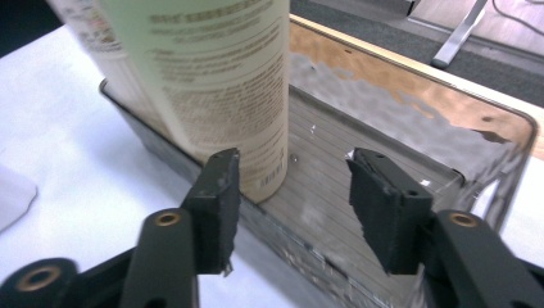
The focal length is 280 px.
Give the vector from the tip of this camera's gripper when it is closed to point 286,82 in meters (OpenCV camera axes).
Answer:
(-0.001, -0.044, 0.037)

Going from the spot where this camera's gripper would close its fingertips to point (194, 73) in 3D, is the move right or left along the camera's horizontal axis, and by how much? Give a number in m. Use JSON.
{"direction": "left", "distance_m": 0.039}

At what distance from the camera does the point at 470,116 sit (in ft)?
0.648

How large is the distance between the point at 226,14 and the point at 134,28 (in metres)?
0.034

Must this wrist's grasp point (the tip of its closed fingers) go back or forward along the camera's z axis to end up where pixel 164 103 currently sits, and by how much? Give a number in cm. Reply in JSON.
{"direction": "forward", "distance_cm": 2.1}

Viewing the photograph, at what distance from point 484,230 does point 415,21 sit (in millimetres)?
1643

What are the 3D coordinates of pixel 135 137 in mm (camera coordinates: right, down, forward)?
(-135, -16, 277)

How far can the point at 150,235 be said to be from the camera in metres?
0.061

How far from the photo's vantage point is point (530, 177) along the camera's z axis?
9.08 inches

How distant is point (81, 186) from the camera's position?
24.9 cm

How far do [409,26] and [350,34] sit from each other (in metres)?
0.298

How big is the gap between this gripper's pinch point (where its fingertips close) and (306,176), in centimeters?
13.2

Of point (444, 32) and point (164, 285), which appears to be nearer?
point (164, 285)

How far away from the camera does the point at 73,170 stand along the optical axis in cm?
25.9

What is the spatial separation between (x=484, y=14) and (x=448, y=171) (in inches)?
64.19

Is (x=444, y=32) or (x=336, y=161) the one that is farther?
(x=444, y=32)

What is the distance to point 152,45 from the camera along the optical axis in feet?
0.333

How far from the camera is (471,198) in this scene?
0.643 feet

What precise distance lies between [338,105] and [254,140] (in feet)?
0.494

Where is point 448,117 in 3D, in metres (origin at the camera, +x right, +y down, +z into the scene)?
(0.133, -0.027, 0.209)

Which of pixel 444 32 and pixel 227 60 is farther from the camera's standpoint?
pixel 444 32

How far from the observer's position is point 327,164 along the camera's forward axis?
0.811 ft

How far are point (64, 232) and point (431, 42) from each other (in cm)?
153.2

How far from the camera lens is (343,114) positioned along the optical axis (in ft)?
0.904

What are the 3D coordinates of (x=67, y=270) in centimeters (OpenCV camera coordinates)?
(-3.9, 2.2, 5.3)

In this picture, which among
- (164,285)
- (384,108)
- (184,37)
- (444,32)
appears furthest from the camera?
(444,32)

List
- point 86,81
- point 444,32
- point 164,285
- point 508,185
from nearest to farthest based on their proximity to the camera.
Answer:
point 164,285
point 508,185
point 86,81
point 444,32
